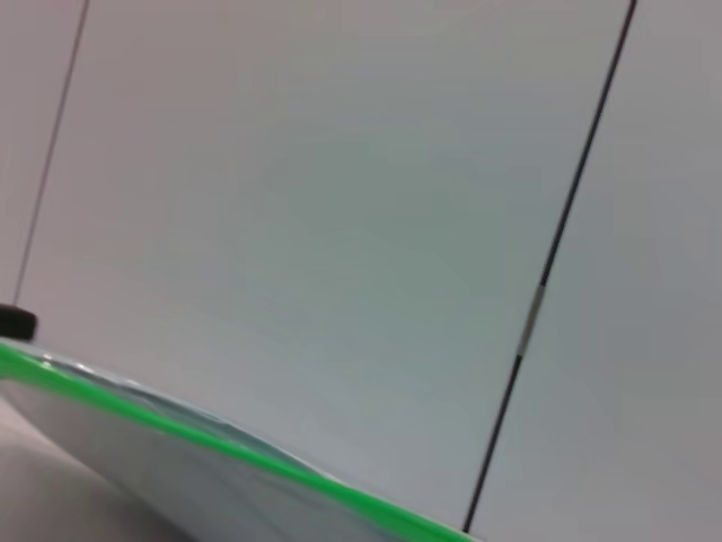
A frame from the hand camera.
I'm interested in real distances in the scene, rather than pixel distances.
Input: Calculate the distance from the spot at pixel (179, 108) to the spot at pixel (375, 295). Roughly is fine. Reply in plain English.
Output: Best guess: 22 centimeters.
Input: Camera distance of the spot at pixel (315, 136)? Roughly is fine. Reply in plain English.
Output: Approximately 48 centimeters.
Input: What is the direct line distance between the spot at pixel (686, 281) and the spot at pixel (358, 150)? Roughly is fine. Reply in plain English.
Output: About 22 centimeters apart.
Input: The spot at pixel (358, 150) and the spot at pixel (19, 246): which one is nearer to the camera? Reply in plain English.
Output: Going with the spot at pixel (358, 150).
